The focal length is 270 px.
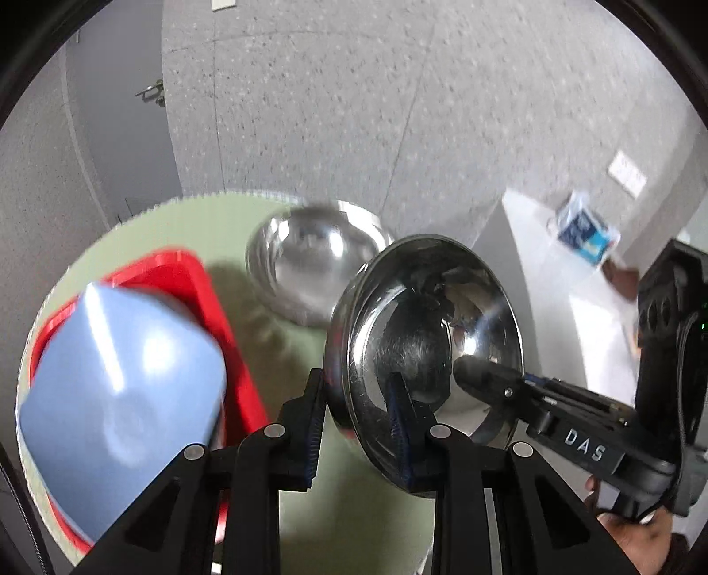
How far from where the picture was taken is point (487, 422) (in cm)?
15.1

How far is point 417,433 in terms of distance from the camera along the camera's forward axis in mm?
80

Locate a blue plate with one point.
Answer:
(119, 380)

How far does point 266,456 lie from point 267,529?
2.5 centimetres

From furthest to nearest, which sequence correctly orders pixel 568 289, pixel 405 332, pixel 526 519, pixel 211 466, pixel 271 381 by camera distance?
pixel 568 289, pixel 271 381, pixel 405 332, pixel 211 466, pixel 526 519

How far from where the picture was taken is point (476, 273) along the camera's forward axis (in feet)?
0.545

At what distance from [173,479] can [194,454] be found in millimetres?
13

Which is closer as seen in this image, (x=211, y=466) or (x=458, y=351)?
(x=211, y=466)

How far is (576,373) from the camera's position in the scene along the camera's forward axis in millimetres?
396

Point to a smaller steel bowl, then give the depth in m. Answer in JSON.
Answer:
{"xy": [424, 327], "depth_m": 0.174}

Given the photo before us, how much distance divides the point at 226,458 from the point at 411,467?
5.4 centimetres

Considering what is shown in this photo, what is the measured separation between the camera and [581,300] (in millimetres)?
490

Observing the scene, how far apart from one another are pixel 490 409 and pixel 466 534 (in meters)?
0.131

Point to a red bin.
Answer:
(207, 288)

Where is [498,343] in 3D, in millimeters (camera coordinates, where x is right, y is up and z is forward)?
(96, -23, 170)

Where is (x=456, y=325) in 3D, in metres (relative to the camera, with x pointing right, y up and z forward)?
(0.066, -0.011, 0.178)

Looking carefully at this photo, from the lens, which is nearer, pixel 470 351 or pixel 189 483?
pixel 189 483

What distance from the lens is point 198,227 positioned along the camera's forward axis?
1.239 feet

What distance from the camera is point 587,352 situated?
420mm

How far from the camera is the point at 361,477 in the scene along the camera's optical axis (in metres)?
0.221
